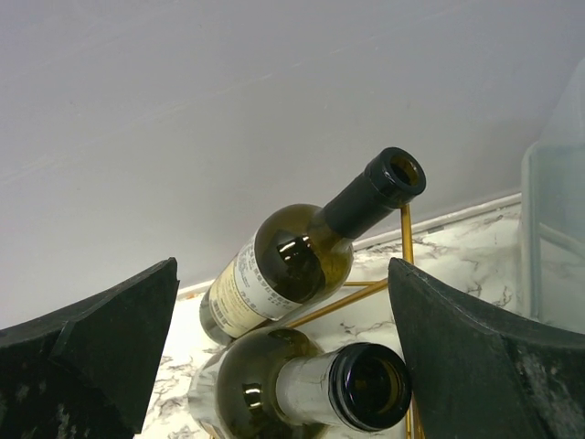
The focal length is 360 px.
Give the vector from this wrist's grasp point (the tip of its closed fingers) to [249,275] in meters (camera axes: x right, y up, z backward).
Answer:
(-0.028, -0.020, -0.114)

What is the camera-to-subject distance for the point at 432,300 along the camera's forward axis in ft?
0.327

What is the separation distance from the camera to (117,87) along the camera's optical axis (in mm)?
252

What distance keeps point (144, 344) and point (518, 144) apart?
383 mm

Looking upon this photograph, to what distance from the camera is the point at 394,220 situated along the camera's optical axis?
16.46 inches

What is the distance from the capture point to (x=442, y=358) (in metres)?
0.093

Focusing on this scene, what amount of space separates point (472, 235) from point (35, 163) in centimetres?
43.0

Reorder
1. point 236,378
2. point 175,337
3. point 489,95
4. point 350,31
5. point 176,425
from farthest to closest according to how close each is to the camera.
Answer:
point 175,337 > point 176,425 > point 489,95 > point 350,31 > point 236,378

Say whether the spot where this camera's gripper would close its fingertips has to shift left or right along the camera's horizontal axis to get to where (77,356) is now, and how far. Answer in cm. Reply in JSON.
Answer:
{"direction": "left", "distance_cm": 4.4}

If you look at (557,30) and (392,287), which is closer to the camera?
(392,287)

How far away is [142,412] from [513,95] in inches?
13.98

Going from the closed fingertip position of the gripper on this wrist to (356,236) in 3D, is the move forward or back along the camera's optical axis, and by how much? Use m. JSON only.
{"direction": "forward", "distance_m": 0.067}

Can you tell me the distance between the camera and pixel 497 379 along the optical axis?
0.068 meters

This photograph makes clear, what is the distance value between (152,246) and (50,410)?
346mm

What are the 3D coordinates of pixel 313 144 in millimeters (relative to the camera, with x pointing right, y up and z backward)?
(17, 69, -321)

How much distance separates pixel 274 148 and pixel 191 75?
9.4 centimetres

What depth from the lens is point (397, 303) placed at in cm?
13.6

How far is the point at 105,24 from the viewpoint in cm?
21.9

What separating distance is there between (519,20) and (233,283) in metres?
0.292

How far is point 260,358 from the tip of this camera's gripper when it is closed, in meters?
0.069

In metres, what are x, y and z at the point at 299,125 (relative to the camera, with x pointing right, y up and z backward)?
(0.003, 0.081, -0.303)

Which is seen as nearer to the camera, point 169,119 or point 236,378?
point 236,378

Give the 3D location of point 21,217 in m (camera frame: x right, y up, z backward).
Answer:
(-0.260, 0.005, -0.336)

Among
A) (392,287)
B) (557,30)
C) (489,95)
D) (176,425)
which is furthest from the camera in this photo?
(176,425)

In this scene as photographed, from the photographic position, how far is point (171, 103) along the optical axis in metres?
0.269

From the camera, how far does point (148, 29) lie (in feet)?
0.739

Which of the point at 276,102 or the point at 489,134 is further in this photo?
the point at 489,134
